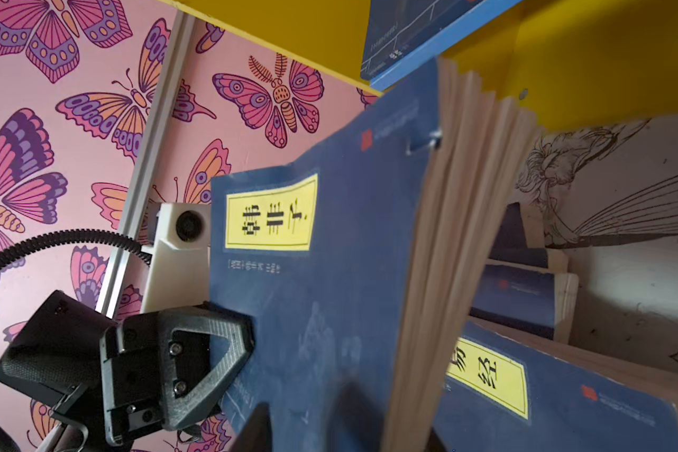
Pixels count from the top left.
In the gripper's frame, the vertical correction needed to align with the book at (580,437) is 8 centimeters down.
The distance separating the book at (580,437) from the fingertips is 16 centimeters.
